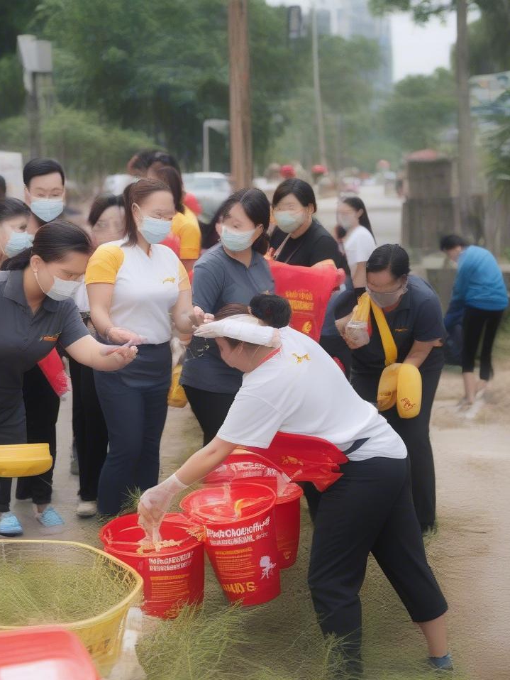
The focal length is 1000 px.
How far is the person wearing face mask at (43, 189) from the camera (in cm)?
523.4
